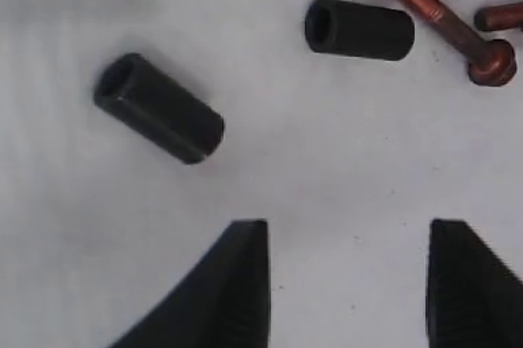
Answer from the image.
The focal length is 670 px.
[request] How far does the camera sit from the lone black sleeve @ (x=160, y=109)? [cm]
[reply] 17.9 cm
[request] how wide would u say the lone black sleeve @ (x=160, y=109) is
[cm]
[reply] 1.7 cm
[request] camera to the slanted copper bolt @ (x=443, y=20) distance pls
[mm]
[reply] 236 mm
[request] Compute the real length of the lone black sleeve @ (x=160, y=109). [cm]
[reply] 3.7 cm
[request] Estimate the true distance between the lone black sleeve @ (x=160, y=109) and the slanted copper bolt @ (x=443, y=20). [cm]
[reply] 10.6 cm
